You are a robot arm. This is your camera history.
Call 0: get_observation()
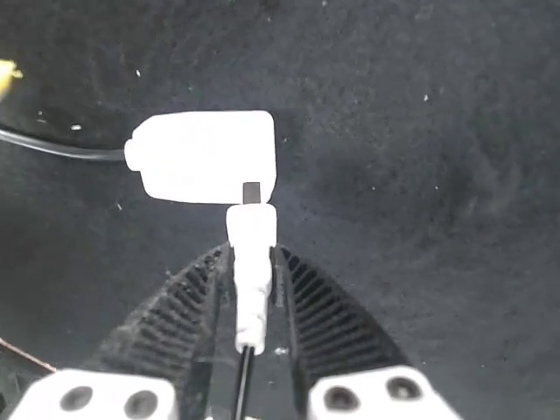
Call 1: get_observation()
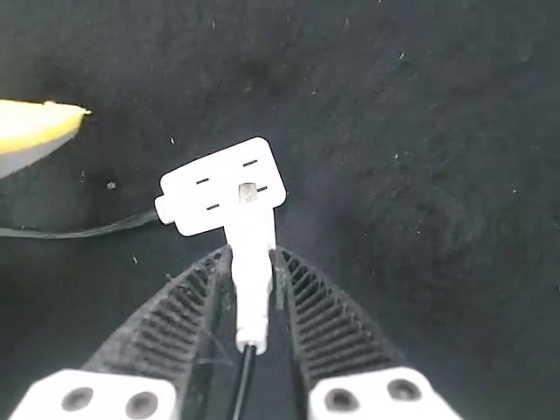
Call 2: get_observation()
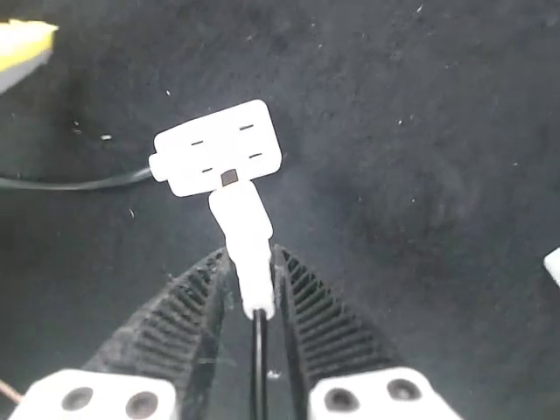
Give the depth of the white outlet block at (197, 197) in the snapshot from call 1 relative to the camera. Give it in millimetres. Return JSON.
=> {"value_mm": 170}
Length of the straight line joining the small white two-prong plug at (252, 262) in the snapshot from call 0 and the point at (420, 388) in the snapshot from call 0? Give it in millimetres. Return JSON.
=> {"value_mm": 60}
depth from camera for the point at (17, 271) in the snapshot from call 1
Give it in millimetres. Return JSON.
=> {"value_mm": 187}
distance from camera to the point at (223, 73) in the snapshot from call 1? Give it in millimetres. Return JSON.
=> {"value_mm": 177}
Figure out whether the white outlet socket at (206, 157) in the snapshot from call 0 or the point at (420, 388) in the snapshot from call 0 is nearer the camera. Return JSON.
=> {"value": "point at (420, 388) in the snapshot from call 0"}
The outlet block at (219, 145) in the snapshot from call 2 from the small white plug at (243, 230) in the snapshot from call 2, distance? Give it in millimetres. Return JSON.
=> {"value_mm": 54}
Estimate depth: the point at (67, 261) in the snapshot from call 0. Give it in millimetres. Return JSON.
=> {"value_mm": 191}
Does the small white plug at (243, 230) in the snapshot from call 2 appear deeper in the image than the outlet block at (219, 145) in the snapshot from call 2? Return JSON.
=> {"value": false}
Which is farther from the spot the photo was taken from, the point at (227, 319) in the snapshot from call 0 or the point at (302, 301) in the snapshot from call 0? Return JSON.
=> {"value": "point at (227, 319) in the snapshot from call 0"}
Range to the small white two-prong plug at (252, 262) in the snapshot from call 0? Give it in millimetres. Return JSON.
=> {"value_mm": 121}
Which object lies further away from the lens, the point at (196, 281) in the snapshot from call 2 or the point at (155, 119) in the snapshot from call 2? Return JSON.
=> {"value": "point at (155, 119) in the snapshot from call 2"}
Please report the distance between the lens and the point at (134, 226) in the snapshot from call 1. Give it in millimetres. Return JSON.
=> {"value_mm": 184}
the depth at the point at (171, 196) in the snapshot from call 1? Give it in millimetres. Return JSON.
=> {"value_mm": 170}
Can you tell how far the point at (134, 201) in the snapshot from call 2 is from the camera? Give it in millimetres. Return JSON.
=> {"value_mm": 187}
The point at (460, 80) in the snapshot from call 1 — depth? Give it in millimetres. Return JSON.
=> {"value_mm": 180}
